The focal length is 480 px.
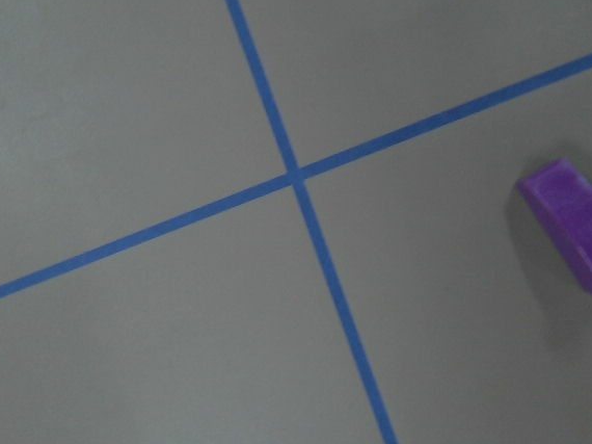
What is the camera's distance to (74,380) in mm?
392

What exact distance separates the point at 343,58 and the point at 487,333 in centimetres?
23.3

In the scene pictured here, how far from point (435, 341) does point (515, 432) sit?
3.48 inches

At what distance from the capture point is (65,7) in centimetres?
39.1

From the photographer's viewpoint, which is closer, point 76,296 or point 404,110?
point 404,110

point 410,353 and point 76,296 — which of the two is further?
point 76,296

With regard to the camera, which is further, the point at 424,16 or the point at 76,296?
the point at 76,296

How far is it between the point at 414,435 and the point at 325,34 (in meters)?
0.312

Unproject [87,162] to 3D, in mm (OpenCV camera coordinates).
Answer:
(-170, -48, 390)

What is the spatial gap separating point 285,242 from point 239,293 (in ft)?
0.178

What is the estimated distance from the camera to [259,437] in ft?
1.240

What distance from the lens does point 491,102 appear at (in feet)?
1.186

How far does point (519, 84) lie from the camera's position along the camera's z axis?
0.360 metres

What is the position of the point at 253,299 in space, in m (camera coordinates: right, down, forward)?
(-0.033, 0.061, 0.378)

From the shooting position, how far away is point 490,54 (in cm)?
36.1

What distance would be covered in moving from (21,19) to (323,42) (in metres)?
0.251

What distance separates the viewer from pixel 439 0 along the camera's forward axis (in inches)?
14.32

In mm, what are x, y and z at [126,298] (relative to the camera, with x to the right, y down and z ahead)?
(-138, 62, 388)

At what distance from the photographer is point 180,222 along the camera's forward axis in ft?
1.258

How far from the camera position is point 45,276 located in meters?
0.394

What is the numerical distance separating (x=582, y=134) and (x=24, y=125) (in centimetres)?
43.4
